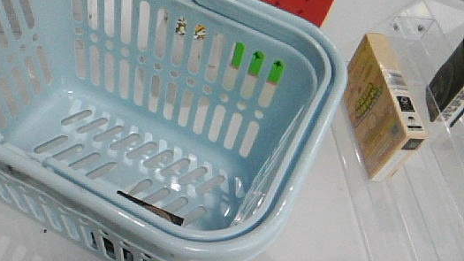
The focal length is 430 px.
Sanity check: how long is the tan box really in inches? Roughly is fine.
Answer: Around 6 inches long.
